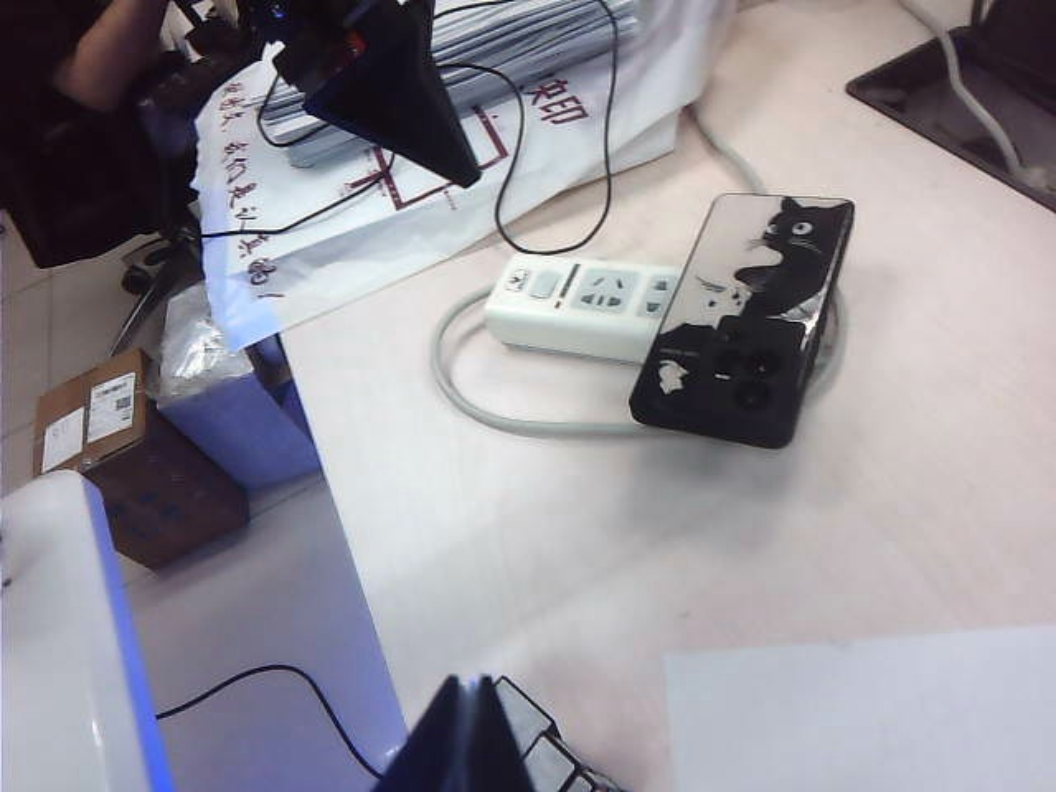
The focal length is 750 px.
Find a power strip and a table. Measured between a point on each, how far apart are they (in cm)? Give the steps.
Power strip: at (579, 306), depth ≈ 44.4 cm
Table: at (924, 495), depth ≈ 35.7 cm
Offset across the image ≈ 18.8 cm
Depth offset = 44.4 − 35.7 = 8.7 cm
Total distance = √(offset across the image² + depth offset²) = √(18.8² + 8.7²) = 20.7 cm
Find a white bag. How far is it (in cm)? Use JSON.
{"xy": [396, 228], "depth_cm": 57.2}
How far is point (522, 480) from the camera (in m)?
0.421
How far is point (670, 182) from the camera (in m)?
0.550
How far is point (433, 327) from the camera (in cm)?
51.9
